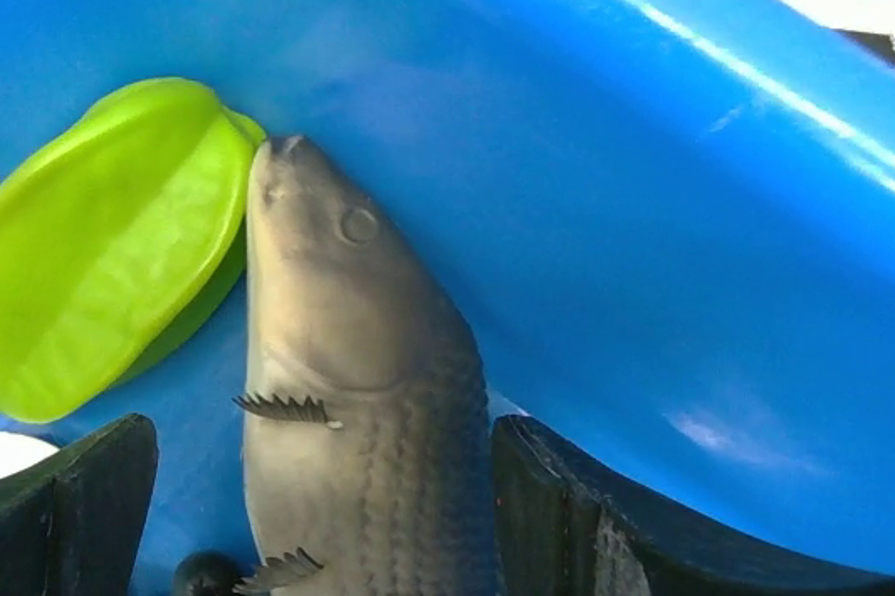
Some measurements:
Prompt: If the gripper moves 2.1 centimeters in the direction it points, is it still short of the green star fruit at (93,245), or not? Yes or no?
Response: Yes.

Prompt: Which way must you shift to be aligned with the blue bin at (739,237): left or right?
Response: Right for the blue bin at (739,237).

Prompt: The distance from the gripper fingertips to the grey toy fish at (370,422) is what? Roughly is fine.
Response: About 1 centimeter from the grey toy fish at (370,422).

Prompt: How much do the fingers need to go left or right to get in line with the green star fruit at (93,245)? Roughly is fine.
Response: Should be 5 centimeters left.

